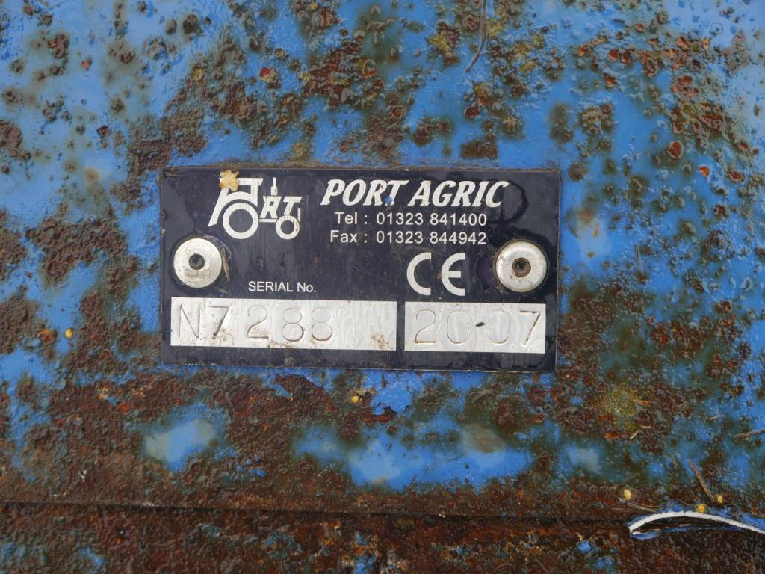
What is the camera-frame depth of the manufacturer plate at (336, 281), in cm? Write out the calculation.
Opposite edges: (160, 264), (558, 271)
Real span across the view ~ 7.6 cm
Apparent span = sqrt((558 - 160)**2 + (271 - 264)**2) = 398 px
Focal length ~ 1100 px
Distance from the camera = focal length * real span / apparent span = 1100 * 7.6 / 398 = 21.0 cm
